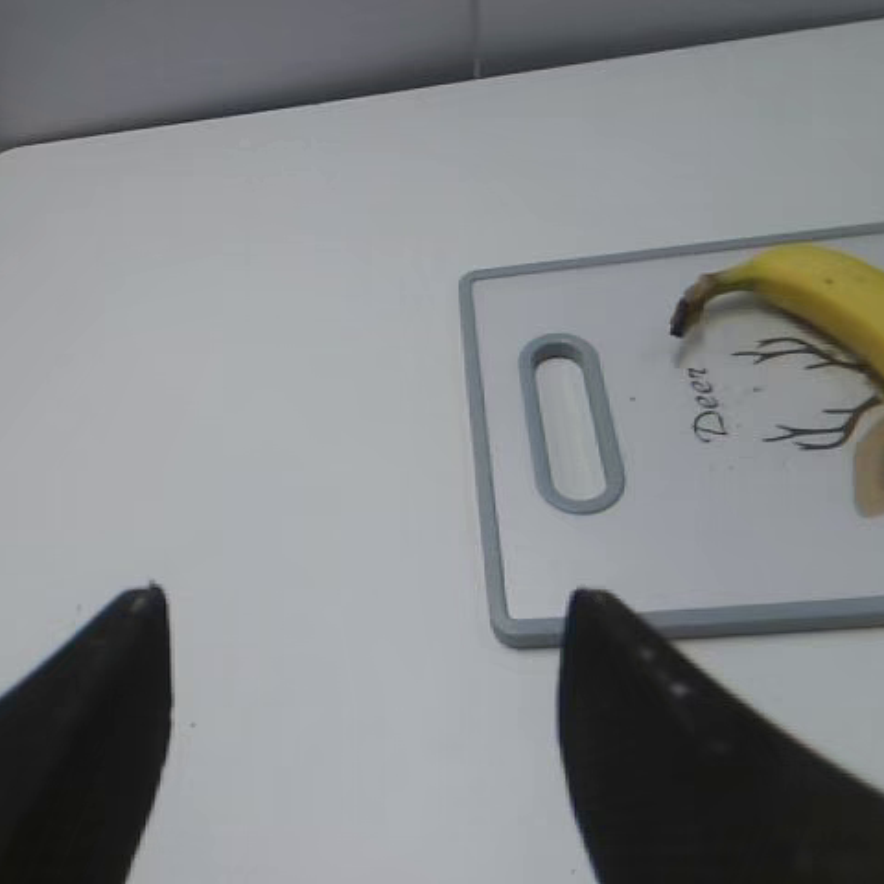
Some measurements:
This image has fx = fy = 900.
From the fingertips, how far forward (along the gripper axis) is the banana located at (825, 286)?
approximately 13.0 inches
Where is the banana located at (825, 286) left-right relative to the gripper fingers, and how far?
right: 8.9 inches
